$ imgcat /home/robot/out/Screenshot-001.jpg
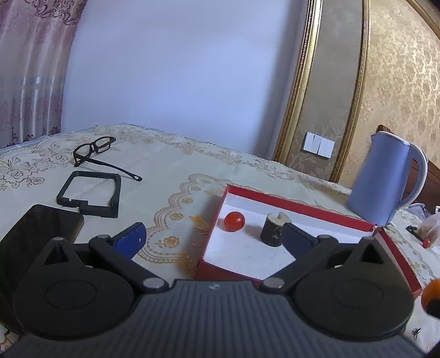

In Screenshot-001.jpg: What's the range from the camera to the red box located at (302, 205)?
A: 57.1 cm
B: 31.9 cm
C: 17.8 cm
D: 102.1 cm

B

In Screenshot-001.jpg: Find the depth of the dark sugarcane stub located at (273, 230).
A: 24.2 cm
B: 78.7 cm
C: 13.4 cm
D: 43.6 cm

A

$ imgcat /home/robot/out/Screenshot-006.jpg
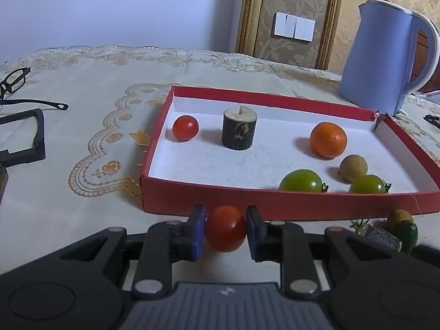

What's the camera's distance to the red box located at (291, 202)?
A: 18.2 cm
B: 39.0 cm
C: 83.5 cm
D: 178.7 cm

A

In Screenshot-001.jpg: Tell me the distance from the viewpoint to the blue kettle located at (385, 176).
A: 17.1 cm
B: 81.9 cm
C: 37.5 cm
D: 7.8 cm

C

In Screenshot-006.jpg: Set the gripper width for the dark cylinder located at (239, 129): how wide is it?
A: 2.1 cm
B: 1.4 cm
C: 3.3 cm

C

